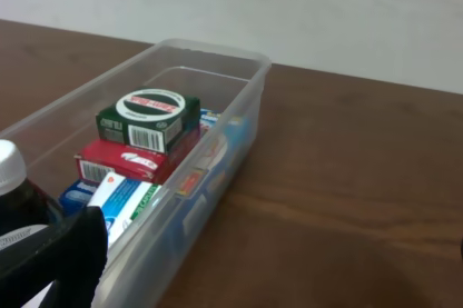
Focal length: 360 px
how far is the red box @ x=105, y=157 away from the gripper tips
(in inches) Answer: 8.9 inches
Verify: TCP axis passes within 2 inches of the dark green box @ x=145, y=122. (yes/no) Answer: No
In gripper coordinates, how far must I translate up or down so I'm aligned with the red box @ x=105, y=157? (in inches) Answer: 3.1 inches down
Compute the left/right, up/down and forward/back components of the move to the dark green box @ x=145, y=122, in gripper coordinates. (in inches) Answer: 4.2 inches left, 2.1 inches down and 6.8 inches forward
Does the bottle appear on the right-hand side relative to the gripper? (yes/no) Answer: No
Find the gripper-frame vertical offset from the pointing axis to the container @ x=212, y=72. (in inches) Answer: 2.5 inches down
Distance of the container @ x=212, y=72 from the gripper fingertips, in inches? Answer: 12.9 inches
